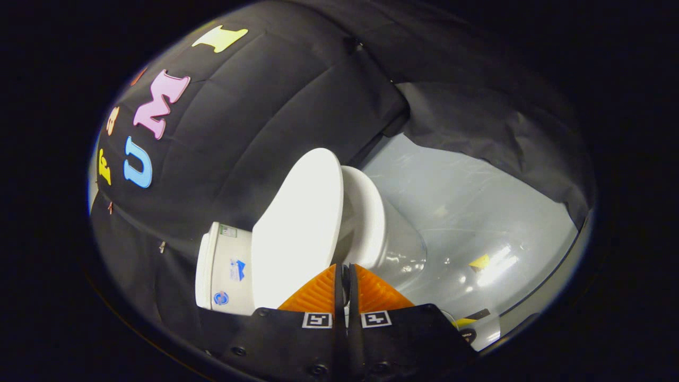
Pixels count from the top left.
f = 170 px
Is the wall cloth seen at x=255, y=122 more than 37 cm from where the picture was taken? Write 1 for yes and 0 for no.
1
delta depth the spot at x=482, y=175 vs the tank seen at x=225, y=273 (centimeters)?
22.6
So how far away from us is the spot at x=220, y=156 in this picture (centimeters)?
63.6
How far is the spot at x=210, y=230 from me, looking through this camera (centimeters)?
49.9
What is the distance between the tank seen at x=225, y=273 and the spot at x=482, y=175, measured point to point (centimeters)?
115.9
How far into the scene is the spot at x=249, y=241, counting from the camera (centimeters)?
57.6
